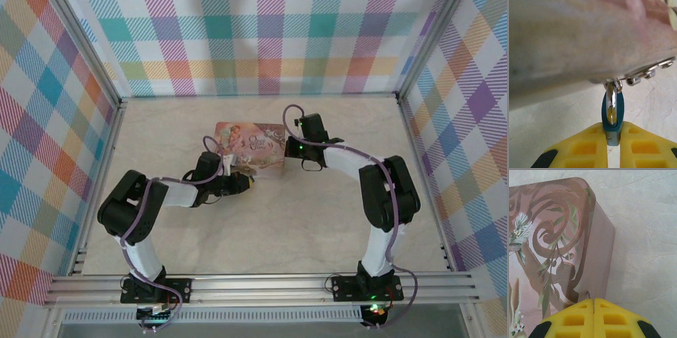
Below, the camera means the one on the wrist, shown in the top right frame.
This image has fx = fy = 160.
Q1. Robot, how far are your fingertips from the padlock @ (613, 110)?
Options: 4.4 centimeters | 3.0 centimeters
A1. 3.0 centimeters

